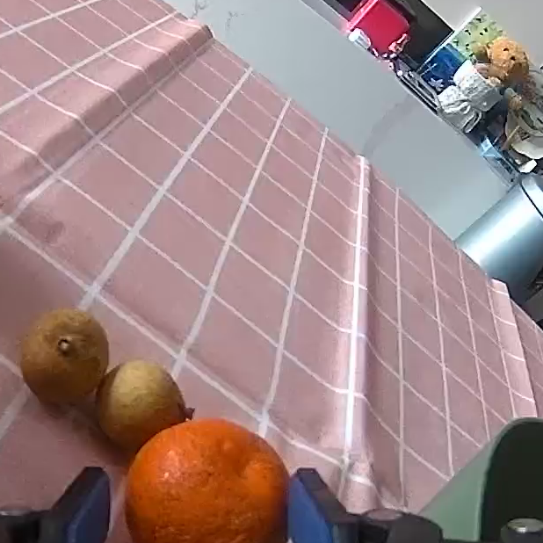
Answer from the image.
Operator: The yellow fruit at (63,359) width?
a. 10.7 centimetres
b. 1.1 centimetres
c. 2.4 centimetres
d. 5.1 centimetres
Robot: c.
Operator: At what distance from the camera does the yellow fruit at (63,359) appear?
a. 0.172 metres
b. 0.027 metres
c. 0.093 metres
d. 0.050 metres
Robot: a.
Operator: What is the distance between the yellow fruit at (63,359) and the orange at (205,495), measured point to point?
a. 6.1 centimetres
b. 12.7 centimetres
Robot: a.
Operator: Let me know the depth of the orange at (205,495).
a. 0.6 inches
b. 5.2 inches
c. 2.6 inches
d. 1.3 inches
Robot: b.
